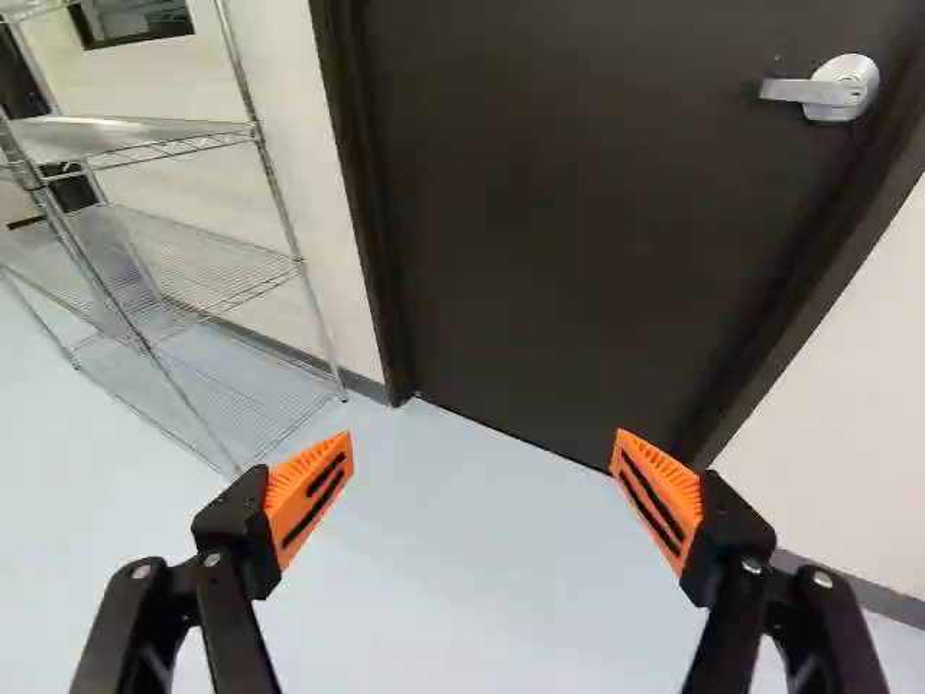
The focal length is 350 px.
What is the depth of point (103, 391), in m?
1.291
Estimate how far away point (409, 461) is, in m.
1.088
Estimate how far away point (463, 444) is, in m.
1.132
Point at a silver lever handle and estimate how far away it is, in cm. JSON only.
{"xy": [840, 90], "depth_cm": 41.0}
